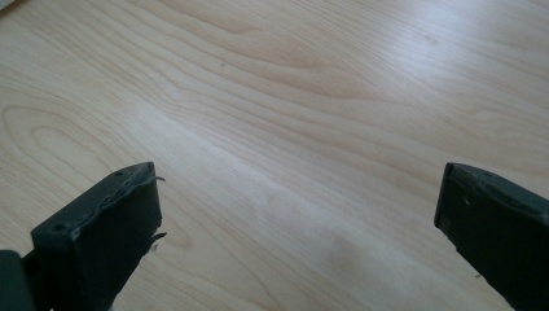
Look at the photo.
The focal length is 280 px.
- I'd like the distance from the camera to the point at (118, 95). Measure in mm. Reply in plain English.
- The point at (118, 95) has a depth from the camera of 156mm.
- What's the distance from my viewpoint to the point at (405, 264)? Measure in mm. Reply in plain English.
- The point at (405, 264) sits 128mm from the camera.
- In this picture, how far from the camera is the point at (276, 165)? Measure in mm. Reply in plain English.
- Measured from the camera, the point at (276, 165) is 145mm away.
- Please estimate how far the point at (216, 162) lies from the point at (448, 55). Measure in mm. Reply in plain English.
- A straight line from the point at (216, 162) to the point at (448, 55) would be 167mm long.
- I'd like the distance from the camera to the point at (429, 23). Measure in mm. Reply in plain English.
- The depth of the point at (429, 23) is 197mm.
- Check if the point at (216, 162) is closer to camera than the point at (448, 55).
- yes
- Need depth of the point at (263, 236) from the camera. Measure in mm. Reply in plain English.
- The point at (263, 236) lies at roughly 130mm from the camera.
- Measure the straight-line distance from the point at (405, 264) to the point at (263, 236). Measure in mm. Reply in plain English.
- The distance separating the point at (405, 264) and the point at (263, 236) is roughly 67mm.
